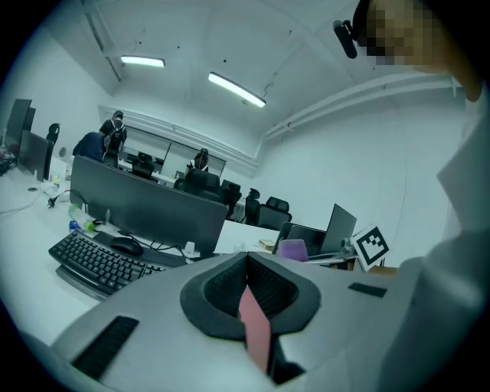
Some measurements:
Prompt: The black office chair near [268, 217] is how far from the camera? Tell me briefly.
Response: 1.717 meters, roughly.

